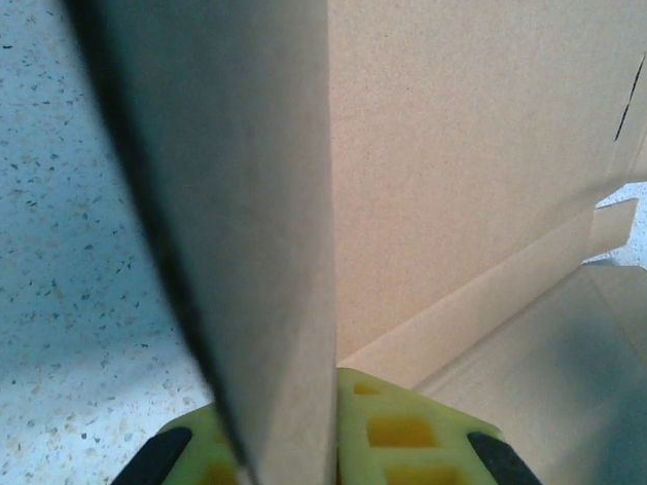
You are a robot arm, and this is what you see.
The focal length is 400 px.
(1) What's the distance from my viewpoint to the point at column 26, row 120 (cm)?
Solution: The camera is 19.5 cm from the point at column 26, row 120.
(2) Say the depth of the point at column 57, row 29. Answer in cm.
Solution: It's roughly 21.7 cm from the lens.
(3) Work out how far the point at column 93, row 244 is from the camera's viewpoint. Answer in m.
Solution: It's about 0.188 m away.
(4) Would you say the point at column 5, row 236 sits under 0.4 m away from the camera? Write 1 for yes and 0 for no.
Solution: 1
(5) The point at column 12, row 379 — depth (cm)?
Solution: Its depth is about 15.9 cm.
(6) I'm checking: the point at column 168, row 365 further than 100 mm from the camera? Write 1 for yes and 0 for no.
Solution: 1
